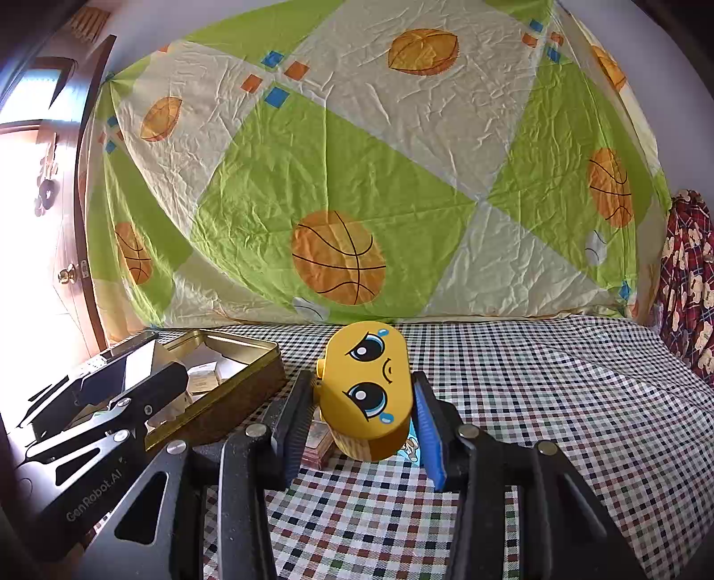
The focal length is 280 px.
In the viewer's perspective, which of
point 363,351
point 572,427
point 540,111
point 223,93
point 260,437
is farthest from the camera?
point 223,93

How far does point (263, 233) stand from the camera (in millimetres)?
440

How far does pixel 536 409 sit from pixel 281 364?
0.298 m

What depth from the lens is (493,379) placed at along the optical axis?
0.964ft

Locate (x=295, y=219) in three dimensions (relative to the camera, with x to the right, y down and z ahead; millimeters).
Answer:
(-107, -145, 426)

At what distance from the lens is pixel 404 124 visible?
361mm

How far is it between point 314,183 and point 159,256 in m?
0.396

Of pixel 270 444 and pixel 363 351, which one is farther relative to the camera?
pixel 363 351

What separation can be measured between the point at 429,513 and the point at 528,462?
0.127 meters

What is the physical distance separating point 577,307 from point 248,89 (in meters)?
0.740

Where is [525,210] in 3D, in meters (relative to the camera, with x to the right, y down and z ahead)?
(0.272, -0.160, 0.373)

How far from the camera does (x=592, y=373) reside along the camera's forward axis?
25.4 cm

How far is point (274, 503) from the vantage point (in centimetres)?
16.1

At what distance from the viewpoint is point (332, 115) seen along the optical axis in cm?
36.7

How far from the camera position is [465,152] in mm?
362

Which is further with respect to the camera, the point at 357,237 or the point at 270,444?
the point at 357,237

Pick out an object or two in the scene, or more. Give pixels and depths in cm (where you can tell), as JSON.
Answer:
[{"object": "bear cube", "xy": [409, 441]}, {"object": "gold tin", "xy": [242, 384], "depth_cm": 26.1}, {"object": "checkered counter", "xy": [558, 402], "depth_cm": 22.7}, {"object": "yellow crying-face block", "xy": [365, 393], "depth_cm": 10.7}]

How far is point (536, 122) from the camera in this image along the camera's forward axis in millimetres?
321
